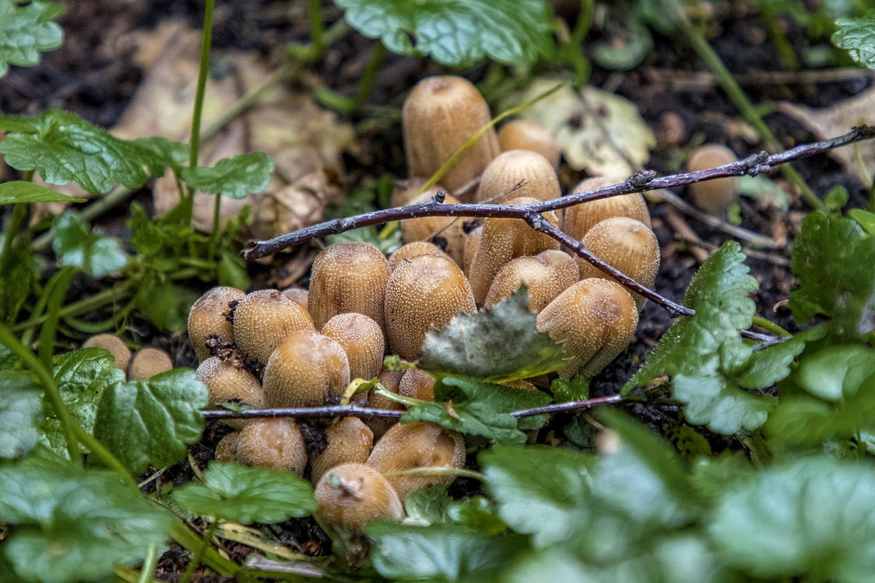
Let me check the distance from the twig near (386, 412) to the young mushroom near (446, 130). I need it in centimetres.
9.5
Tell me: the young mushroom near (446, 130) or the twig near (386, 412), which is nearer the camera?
twig
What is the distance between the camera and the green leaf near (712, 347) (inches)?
9.5
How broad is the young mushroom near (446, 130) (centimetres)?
2.4
